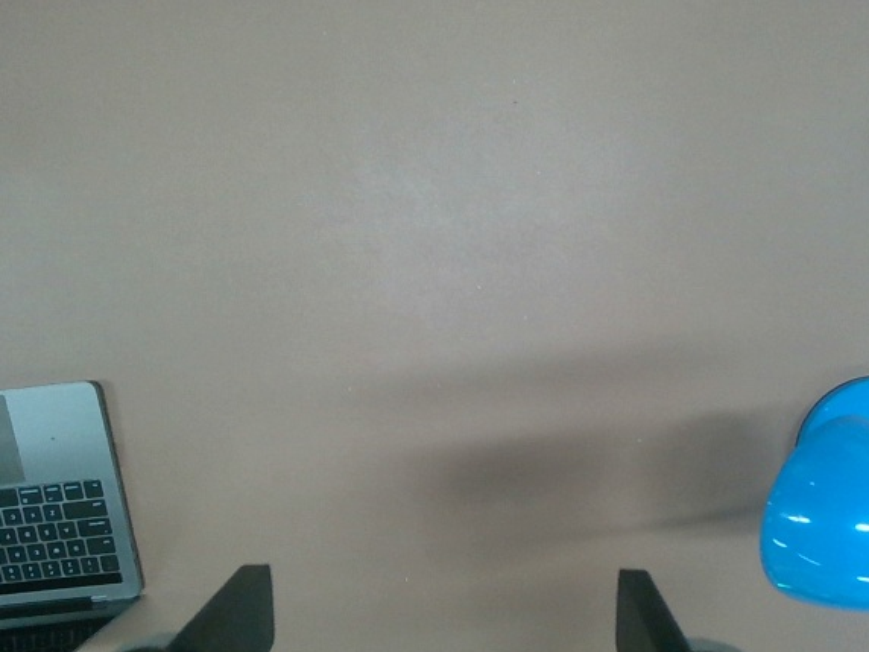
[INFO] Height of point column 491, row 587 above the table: 0 mm
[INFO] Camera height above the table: 521 mm
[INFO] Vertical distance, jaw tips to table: 369 mm
